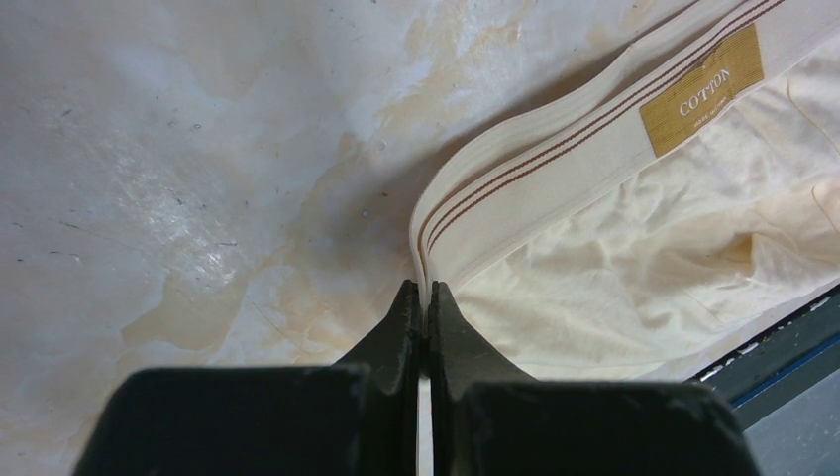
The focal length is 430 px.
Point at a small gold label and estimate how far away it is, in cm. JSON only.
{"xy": [686, 106], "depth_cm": 16.1}
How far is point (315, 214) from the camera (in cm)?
14.1
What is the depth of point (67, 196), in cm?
11.4
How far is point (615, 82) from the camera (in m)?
0.152
